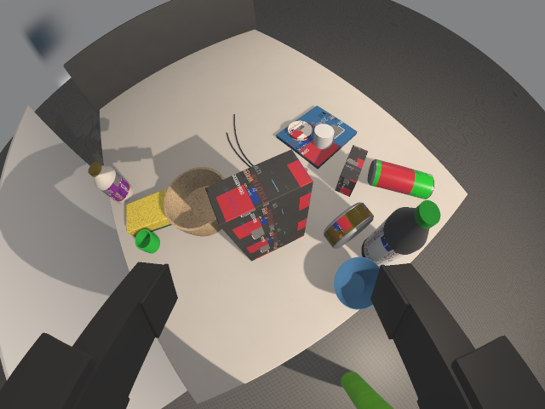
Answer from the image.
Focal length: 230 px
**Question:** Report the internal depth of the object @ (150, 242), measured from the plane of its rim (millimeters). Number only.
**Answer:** 30

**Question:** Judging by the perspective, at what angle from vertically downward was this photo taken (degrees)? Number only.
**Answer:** 25

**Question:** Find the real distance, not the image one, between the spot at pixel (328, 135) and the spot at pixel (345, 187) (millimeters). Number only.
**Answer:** 111

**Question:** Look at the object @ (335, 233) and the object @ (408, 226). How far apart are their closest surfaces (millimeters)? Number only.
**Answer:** 15

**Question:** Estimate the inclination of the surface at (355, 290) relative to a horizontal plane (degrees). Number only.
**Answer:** 1

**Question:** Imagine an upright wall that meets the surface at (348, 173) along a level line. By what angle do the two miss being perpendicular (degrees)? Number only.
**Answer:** 1

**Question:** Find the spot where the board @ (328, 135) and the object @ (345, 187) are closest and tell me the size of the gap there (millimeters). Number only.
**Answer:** 31

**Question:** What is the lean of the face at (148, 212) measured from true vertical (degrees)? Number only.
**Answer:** 90

